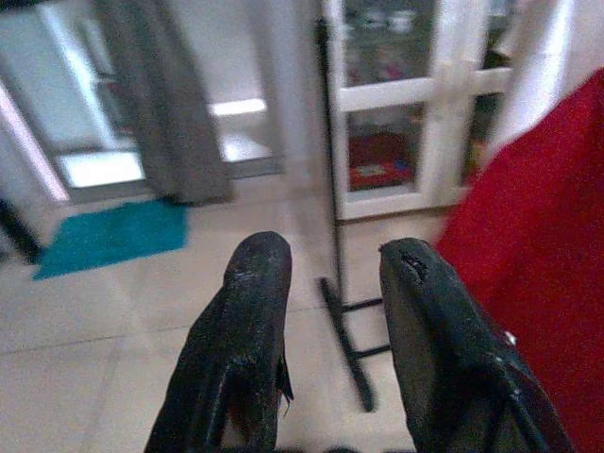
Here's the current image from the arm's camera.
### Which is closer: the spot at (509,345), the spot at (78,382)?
the spot at (509,345)

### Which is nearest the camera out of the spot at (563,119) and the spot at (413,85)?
the spot at (563,119)

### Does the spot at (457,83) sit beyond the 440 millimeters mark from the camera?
yes

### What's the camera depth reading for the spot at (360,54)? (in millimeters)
992 millimeters

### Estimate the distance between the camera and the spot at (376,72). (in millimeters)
1005 millimeters

